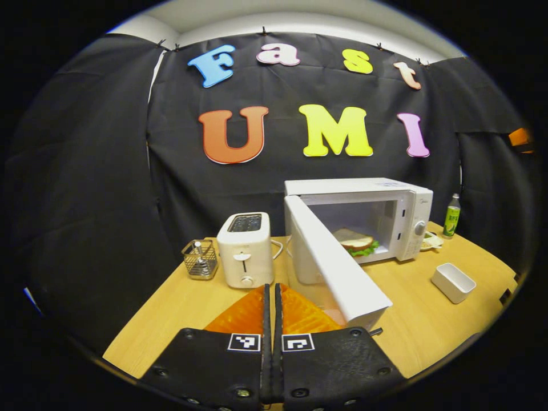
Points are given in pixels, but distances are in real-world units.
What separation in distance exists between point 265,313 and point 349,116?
3.105 ft

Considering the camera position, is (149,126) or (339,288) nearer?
(339,288)

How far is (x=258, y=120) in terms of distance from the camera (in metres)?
0.722

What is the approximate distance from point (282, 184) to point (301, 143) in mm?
229

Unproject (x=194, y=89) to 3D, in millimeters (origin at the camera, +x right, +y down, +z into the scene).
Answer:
(-387, -641, 650)

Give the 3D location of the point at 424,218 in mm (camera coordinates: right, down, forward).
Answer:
(408, 39, 369)

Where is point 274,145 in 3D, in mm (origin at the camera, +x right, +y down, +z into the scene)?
(1, -297, 753)

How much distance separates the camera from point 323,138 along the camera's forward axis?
2.508 ft

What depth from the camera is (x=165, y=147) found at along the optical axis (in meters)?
0.685

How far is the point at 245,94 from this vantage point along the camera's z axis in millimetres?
692

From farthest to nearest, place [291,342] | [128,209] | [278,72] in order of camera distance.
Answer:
[278,72] → [128,209] → [291,342]

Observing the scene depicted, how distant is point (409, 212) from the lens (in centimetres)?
37.9

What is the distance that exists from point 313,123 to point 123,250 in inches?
40.97

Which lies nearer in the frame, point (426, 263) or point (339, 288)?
point (339, 288)

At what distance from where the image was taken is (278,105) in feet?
2.355

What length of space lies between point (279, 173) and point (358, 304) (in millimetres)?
726

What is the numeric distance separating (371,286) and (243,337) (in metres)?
0.091

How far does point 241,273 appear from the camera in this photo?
388mm

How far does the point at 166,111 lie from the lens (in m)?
0.649

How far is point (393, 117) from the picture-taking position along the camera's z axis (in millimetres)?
725

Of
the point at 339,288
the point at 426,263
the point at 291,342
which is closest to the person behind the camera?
the point at 291,342

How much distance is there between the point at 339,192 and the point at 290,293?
31.3 centimetres

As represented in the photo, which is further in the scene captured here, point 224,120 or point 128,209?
point 224,120
